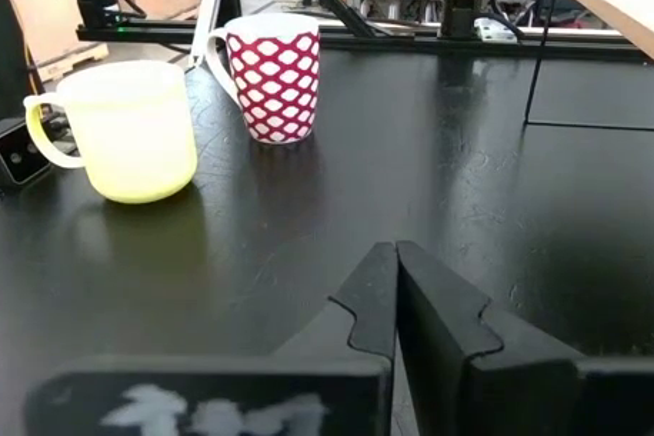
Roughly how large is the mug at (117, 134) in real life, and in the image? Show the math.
Real size ~ 12.4 cm
Edge pixels: (37, 147), (190, 123)
Size in pixels = sqrt((190 - 37)**2 + (147 - 123)**2) = 155 px
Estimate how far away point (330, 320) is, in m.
0.067
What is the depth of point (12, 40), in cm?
223.2
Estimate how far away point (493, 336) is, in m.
0.060
